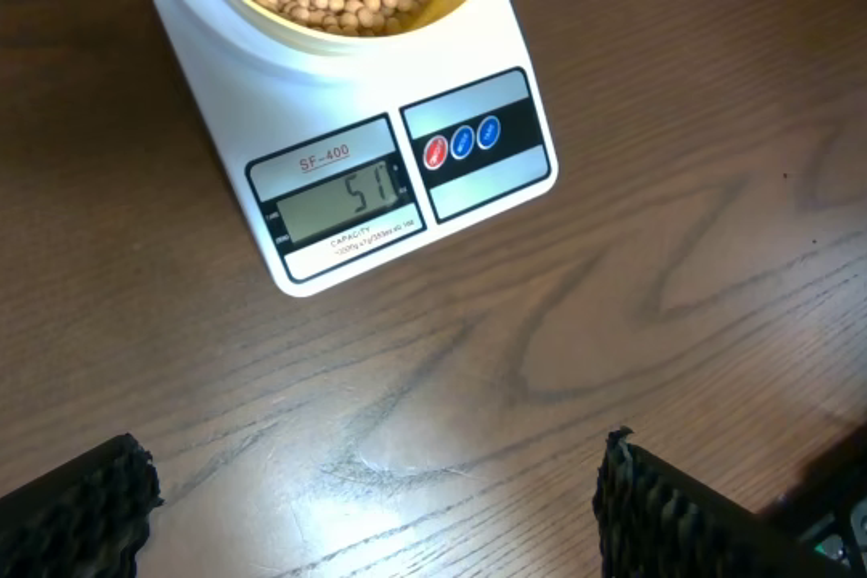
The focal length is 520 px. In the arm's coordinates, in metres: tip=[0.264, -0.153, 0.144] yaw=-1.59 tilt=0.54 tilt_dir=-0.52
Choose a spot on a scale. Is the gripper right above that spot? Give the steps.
Scale: pixel (384, 143)
Going straight down, the gripper lands at: (286, 365)
Gap right in the image ≈ 0.039 m
Gap up in the image ≈ 0.100 m
Image right, in the arm's axes = (cos(yaw), sin(yaw)) = (cos(-1.59), sin(-1.59)) = (-0.019, -1.000)
Image up, in the arm's axes = (-sin(yaw), cos(yaw)) = (1.000, -0.019)
Move = gap right × image right + gap up × image up = 0.039 × (-0.019, -1.000) + 0.100 × (1.000, -0.019) = (0.099, -0.041) m
Goal = tip + move = (0.264, -0.153) + (0.099, -0.041) = (0.363, -0.194) m
Length of the move = √(0.099² + (-0.041)²) = 0.107 m
Lined up (within 0.02 m)? 0.107 ≥ 0.02, so no
